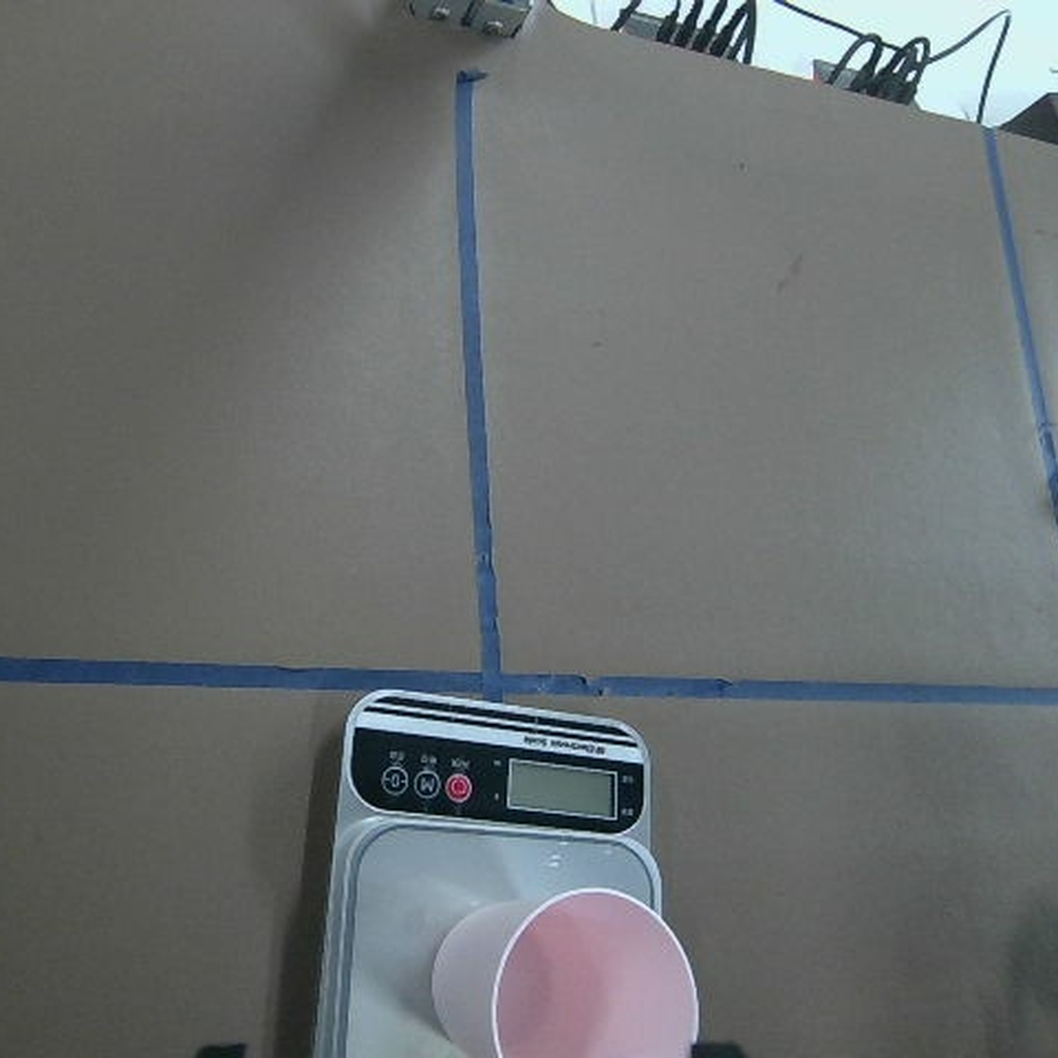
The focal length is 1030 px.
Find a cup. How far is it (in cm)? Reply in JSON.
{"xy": [576, 975], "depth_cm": 40.6}
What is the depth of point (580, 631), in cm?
50.9
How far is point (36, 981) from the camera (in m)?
0.393
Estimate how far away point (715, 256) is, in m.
0.603
